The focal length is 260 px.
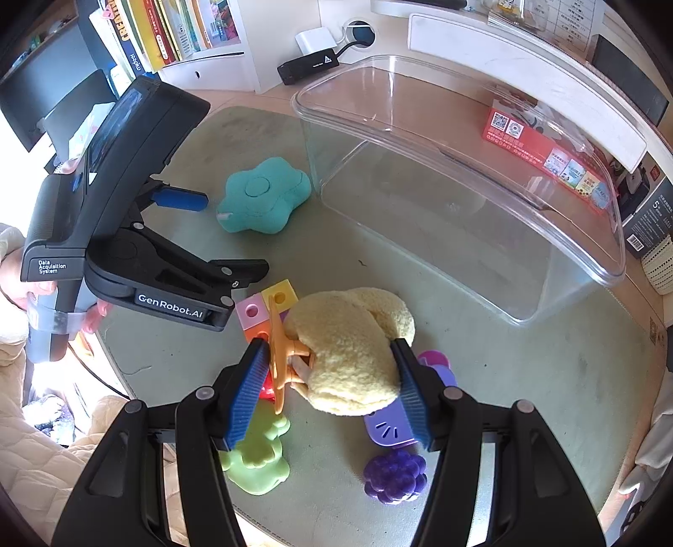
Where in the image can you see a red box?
(542, 147)

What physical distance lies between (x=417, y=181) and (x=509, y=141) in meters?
0.16

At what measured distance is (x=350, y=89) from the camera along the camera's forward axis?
6.95 inches

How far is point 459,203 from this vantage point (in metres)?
0.21

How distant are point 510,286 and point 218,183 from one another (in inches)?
11.55

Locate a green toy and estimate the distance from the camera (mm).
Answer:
(256, 458), 102 mm

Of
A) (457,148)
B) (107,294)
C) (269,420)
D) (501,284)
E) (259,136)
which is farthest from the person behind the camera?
(259,136)

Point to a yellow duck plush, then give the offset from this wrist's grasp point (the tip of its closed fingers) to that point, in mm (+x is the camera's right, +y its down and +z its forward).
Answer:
[348,353], offset (6, -6, -34)

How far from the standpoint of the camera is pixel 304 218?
0.21 meters

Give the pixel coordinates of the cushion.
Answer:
(263, 195)

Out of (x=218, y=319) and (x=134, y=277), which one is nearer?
(x=134, y=277)

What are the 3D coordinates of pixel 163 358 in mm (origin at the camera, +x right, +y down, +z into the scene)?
(-134, 68, 169)

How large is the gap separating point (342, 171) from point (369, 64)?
10.9cm

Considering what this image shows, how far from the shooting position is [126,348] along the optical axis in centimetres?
17.3

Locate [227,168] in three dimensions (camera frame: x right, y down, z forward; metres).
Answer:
(-0.112, -0.116, 0.253)

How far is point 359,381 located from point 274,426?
0.214 ft

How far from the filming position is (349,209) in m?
0.21

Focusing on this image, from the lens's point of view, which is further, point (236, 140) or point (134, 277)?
point (236, 140)

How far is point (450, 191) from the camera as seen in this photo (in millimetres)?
214

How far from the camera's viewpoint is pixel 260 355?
0.323ft

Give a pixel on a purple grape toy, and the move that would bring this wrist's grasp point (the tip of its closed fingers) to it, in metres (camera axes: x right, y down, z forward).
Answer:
(395,475), offset (0.035, 0.074, -0.023)

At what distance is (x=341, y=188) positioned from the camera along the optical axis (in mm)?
223
